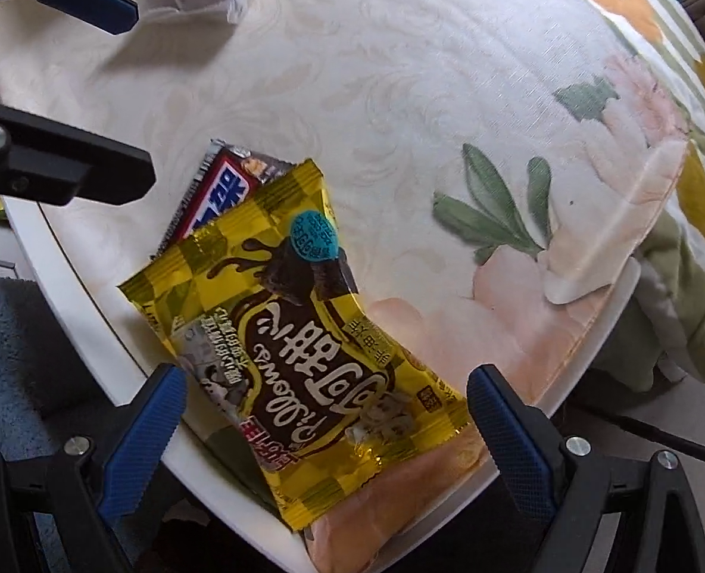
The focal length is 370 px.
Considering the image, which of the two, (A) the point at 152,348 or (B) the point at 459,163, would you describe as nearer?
(A) the point at 152,348

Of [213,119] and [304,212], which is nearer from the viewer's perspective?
[304,212]

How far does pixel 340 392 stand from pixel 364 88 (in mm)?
132

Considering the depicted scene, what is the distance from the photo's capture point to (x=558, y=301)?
15.0cm

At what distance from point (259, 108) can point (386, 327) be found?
0.357 ft

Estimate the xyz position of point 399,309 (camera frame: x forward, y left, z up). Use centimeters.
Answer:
(14.2, -1.8, -0.9)

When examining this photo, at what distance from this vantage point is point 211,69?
0.145 meters

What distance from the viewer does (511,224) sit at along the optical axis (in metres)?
0.152

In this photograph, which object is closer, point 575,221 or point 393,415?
point 393,415

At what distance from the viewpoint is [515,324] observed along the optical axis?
14.6 centimetres

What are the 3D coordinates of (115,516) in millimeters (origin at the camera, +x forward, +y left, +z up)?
(54, 49, -50)

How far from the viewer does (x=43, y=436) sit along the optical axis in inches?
8.87

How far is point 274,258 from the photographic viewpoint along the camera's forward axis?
105mm

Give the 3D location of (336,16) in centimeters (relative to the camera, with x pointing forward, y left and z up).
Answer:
(15.6, 0.6, 14.2)

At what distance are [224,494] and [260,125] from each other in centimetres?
14.9

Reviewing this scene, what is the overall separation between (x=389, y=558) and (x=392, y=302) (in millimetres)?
100

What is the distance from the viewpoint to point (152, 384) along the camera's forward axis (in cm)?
8.9

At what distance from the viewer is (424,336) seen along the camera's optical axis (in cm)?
14.2

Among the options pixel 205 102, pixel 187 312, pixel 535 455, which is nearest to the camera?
pixel 535 455

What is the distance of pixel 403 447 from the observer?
104mm

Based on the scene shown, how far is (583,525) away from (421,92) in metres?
0.174

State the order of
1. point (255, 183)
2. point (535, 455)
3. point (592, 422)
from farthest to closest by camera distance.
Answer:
point (592, 422), point (255, 183), point (535, 455)

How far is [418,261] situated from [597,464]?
0.334 ft
